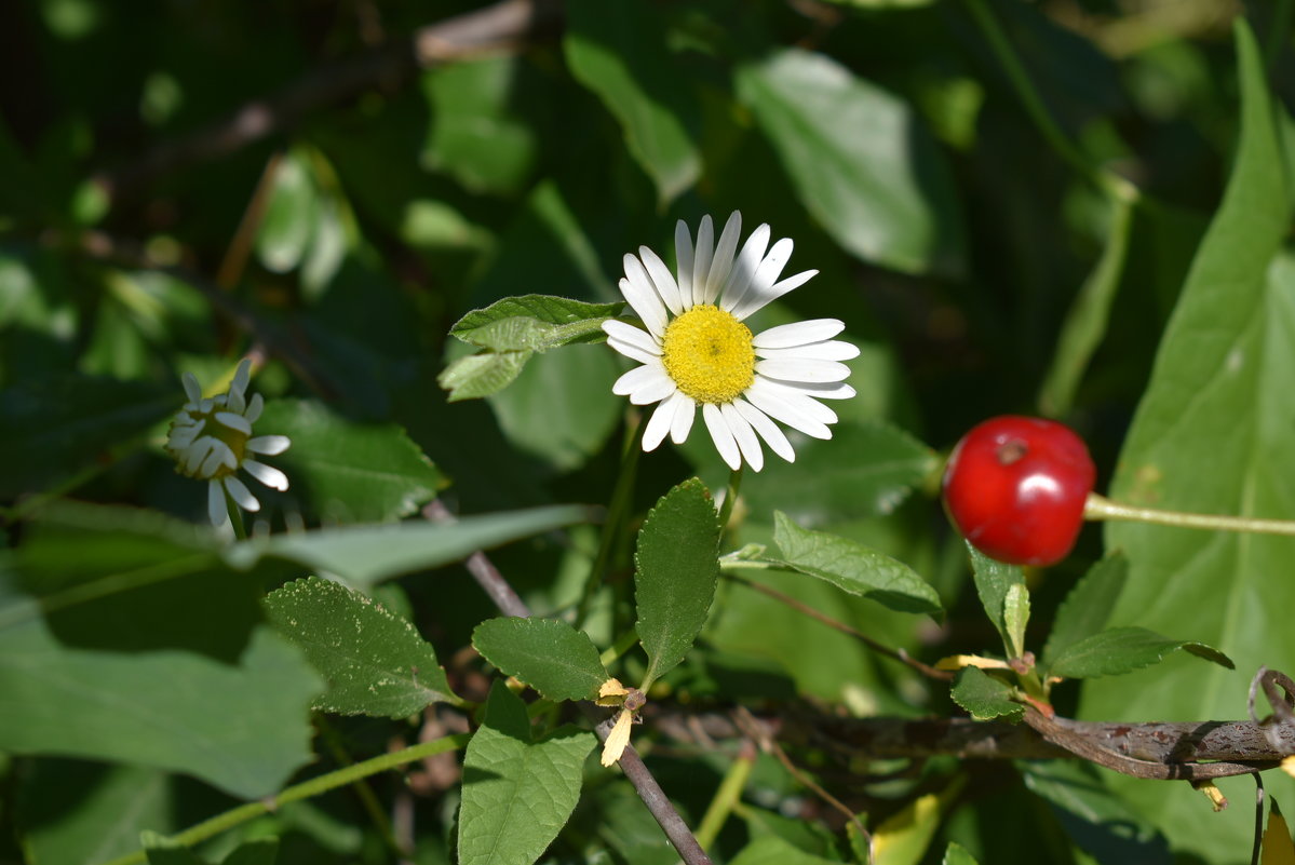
[request] Tell me if the red cherry near x=1020, y=488 is wider than 2.5 centimeters. Write 1 for yes and 0 for no.
[reply] 0
[request] Quick one: depth of the red cherry near x=1020, y=488? No need to be exact.
[reply] Roughly 12 centimeters.
[request] What is the true 3D distance from the yellow flower center near x=709, y=355 to the red cherry near x=1020, y=488? No need to be exact.
[reply] Around 3 centimeters.
